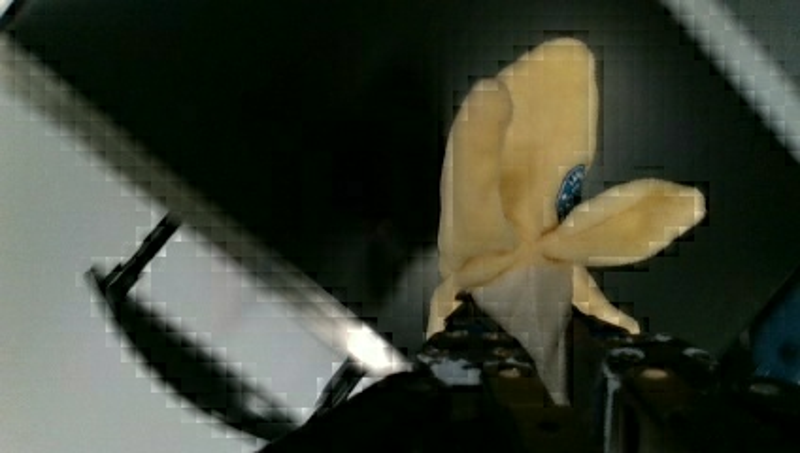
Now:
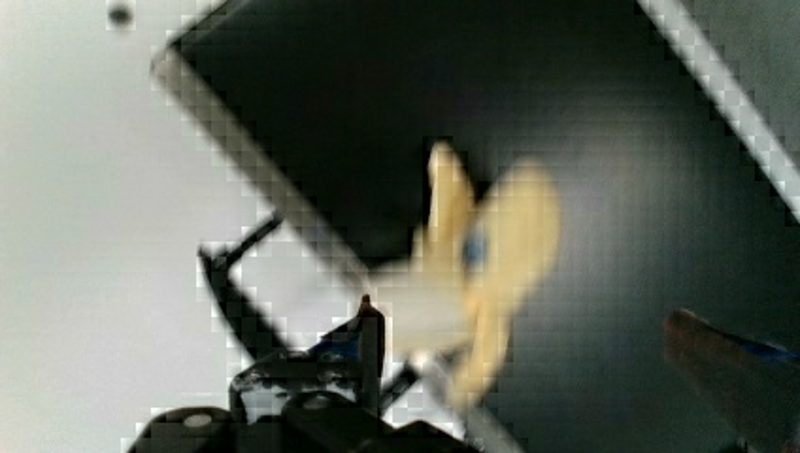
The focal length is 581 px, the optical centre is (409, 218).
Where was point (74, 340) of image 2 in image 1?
out of view
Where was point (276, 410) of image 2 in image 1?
on the gripper
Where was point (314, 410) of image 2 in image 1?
on the gripper
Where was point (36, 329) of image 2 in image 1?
out of view
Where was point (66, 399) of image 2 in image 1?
out of view
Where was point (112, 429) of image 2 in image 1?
out of view
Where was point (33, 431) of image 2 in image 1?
out of view
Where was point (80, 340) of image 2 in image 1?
out of view
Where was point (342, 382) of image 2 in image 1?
on the gripper
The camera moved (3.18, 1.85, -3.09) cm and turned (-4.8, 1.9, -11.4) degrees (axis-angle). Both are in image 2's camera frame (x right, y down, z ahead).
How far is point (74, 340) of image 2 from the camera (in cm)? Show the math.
In image 1: out of view, so can't triangulate
Depth ≈ 49.7 cm
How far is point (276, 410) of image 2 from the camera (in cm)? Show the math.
In image 1: it moves with the camera, so can't triangulate
Depth ≈ 10.6 cm
